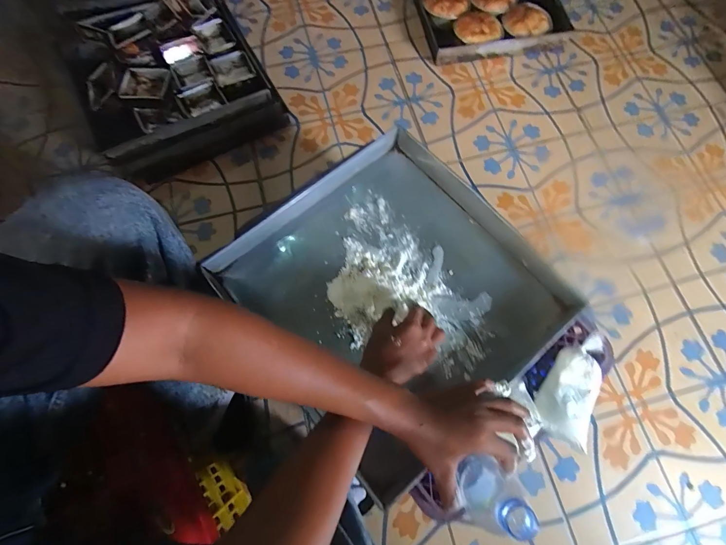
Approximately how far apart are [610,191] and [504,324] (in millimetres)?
784

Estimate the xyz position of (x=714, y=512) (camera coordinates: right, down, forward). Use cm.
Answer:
(78.5, 53.5, 77.3)

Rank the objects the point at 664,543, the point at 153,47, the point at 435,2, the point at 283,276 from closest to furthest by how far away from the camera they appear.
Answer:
1. the point at 283,276
2. the point at 664,543
3. the point at 153,47
4. the point at 435,2

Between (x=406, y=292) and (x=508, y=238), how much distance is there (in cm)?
21.3

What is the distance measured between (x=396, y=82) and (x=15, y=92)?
49.87 inches

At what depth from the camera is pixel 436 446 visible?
0.385m

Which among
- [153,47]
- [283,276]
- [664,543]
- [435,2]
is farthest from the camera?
[435,2]

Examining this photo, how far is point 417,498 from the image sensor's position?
0.526 meters

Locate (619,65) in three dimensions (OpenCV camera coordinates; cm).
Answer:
(85.8, -69.2, 115.9)

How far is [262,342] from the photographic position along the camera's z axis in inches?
12.97

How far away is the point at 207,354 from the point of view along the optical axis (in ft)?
1.016

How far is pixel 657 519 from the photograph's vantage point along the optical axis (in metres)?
0.762

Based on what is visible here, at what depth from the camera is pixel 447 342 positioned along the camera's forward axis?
59.0 centimetres

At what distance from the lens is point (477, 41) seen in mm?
1109

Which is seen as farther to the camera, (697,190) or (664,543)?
(697,190)

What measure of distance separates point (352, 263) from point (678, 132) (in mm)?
1170

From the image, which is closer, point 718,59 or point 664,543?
point 664,543

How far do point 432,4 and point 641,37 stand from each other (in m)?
0.726

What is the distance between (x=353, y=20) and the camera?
119.6 cm

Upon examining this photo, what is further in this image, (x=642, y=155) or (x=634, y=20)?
(x=634, y=20)

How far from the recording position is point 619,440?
0.814 metres

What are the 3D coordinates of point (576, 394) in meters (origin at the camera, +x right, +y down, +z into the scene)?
(0.329, 0.188, 0.533)

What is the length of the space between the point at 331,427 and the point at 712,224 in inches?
47.78
